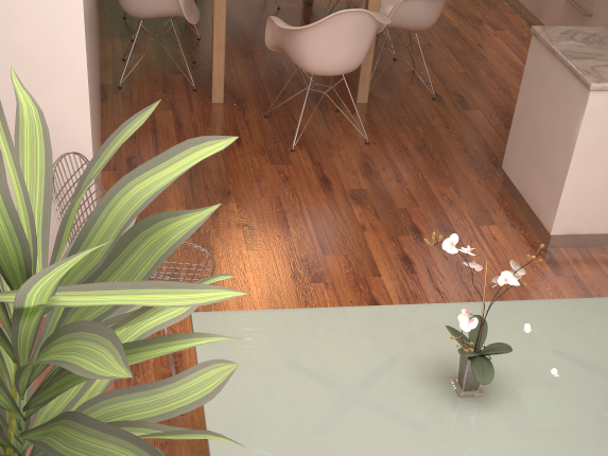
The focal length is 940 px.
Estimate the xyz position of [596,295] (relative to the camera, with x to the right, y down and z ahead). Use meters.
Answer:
(1.41, 0.33, 4.55)

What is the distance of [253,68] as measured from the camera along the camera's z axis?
669cm

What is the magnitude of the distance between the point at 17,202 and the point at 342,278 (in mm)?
3382

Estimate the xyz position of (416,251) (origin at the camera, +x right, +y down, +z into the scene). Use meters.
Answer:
(0.57, 0.12, 4.77)

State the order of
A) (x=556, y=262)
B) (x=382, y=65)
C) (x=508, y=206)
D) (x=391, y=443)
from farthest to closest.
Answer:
(x=382, y=65) → (x=508, y=206) → (x=556, y=262) → (x=391, y=443)

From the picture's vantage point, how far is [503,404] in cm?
293

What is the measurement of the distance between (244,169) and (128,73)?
1326 mm

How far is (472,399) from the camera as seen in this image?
2938mm

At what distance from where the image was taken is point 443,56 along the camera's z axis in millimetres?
7175

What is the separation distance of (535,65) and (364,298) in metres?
1.62

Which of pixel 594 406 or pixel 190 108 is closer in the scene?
pixel 594 406

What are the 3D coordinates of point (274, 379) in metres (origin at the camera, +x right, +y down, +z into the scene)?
(-0.09, 0.48, 2.94)

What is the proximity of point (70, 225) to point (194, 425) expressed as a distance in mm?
2501

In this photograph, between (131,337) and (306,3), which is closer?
(131,337)

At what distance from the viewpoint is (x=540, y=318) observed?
132 inches

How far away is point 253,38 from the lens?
7.19 m

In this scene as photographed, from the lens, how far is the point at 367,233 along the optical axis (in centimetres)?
488

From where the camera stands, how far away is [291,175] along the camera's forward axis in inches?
211

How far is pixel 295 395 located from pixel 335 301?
146 centimetres

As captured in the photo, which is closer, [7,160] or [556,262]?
[7,160]

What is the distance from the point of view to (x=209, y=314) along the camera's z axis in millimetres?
3218

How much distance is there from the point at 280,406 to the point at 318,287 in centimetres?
161

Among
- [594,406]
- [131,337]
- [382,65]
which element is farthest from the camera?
[382,65]
